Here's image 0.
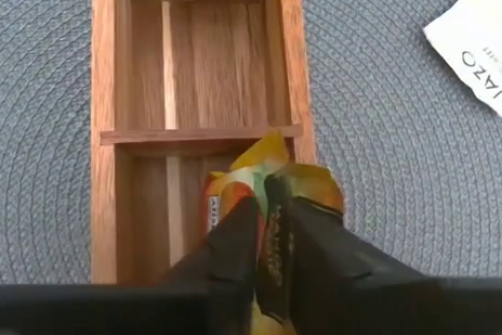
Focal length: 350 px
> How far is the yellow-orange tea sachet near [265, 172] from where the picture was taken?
11.1 cm
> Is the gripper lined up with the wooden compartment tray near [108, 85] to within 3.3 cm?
no
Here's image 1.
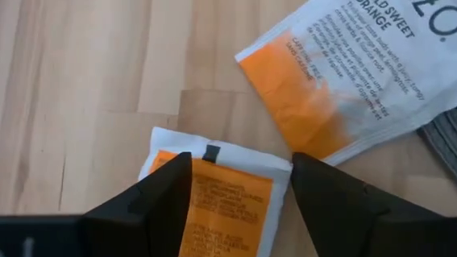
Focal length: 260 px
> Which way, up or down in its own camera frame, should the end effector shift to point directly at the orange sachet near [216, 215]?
down
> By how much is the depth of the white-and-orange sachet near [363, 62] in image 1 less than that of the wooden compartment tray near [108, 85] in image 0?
3.1 cm
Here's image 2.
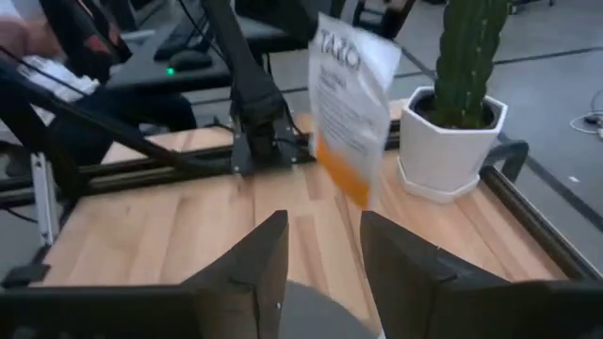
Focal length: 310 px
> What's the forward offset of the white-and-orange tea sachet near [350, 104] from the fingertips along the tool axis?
6.3 cm
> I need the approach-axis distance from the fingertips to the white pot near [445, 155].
30.6 cm
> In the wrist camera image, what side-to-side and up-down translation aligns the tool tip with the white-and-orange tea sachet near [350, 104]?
right by 1.6 cm, up by 3.3 cm
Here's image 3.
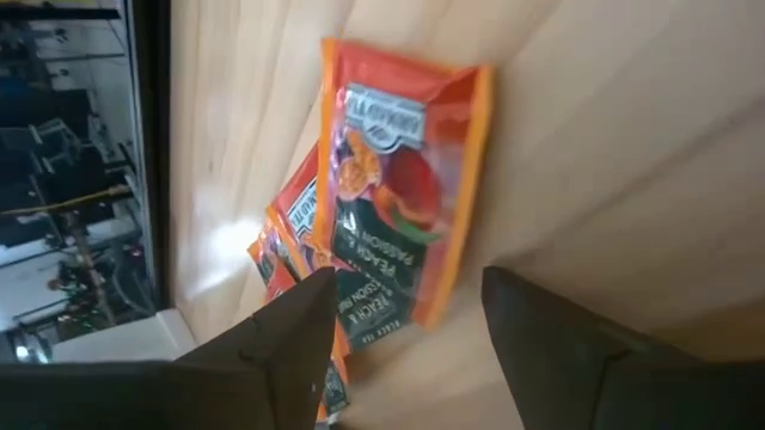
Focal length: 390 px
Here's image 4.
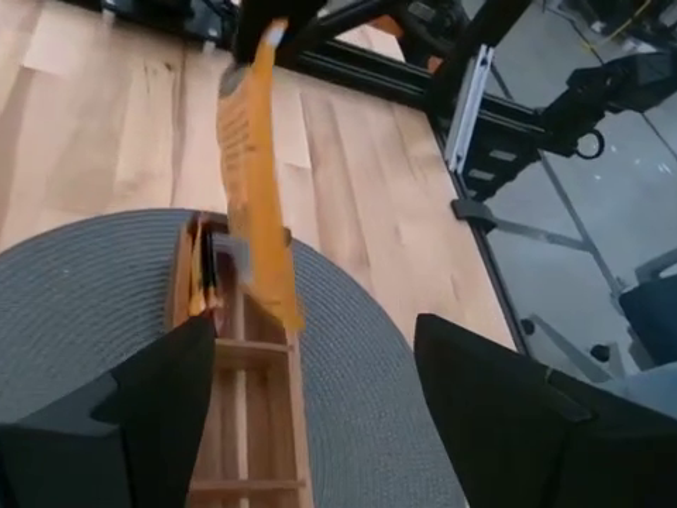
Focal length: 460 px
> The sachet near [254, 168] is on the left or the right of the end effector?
left
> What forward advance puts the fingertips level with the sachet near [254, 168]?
2.3 cm
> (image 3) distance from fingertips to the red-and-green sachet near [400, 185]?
2.8 cm
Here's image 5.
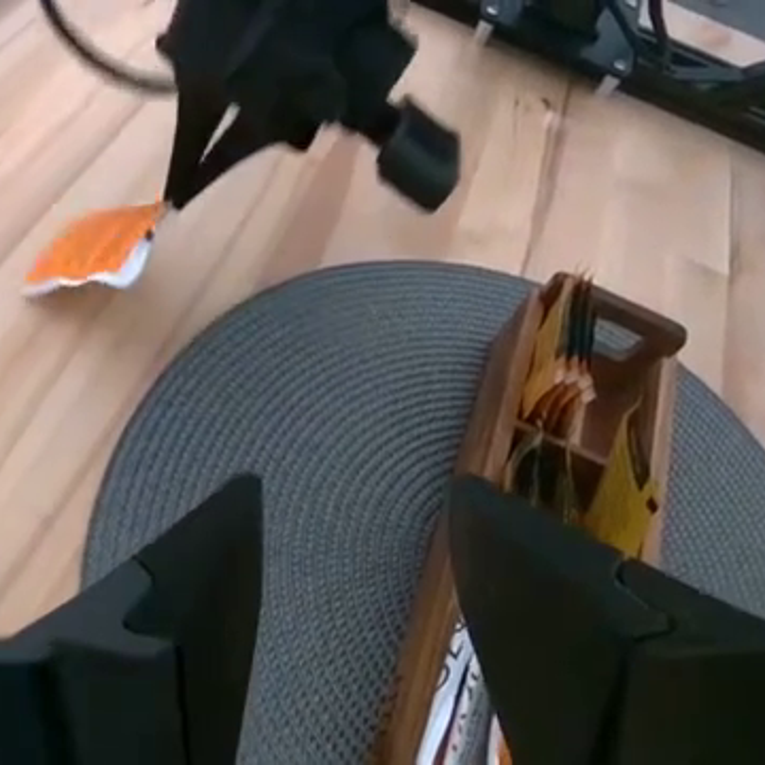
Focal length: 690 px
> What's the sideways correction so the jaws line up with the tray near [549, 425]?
right by 9.8 cm
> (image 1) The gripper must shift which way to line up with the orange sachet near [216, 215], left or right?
left
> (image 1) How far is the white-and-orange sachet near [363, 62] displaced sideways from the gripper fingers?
right by 4.1 cm
